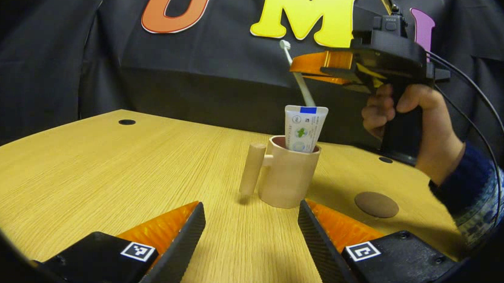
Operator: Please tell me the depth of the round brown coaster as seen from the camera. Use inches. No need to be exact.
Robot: 10 inches
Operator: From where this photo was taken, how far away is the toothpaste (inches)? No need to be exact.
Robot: 8 inches
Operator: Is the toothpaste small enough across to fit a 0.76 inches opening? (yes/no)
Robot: no
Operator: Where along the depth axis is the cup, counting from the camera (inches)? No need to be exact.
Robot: 9 inches
